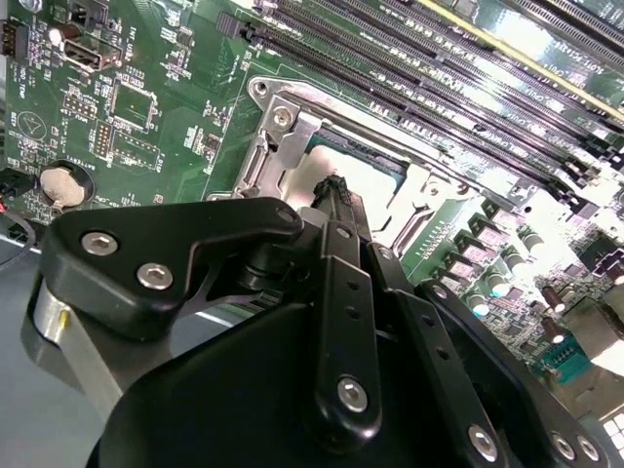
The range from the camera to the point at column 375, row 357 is seventy-five millimetres.
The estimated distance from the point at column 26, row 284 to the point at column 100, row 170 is sixty-five millimetres.
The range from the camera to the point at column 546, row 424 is eighty-three millimetres.
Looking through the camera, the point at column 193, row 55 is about one hundred forty-eight millimetres away.
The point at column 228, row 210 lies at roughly one hundred six millimetres from the camera.
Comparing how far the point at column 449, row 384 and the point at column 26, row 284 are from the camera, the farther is the point at column 26, row 284.
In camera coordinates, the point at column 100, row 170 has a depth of one hundred seventy-seven millimetres.
